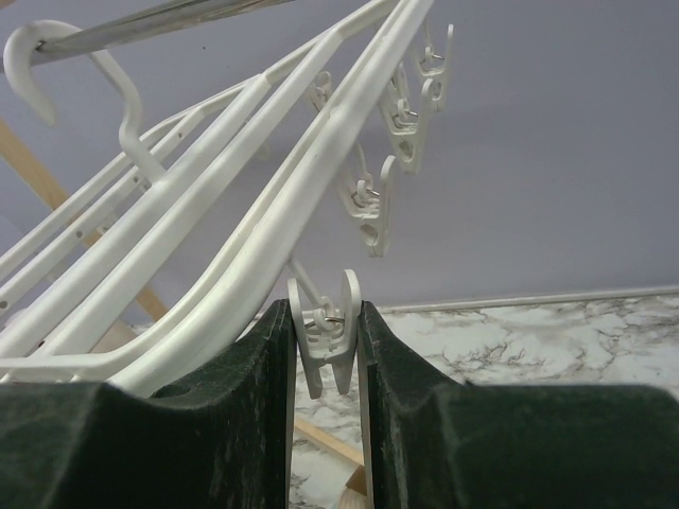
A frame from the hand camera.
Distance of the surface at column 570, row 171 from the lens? 20.2 in
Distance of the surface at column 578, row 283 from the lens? 25.5 in
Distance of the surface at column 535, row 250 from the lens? 24.2 in
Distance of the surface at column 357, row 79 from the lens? 6.2 in
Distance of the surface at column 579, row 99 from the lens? 17.8 in
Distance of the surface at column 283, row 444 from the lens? 4.3 in
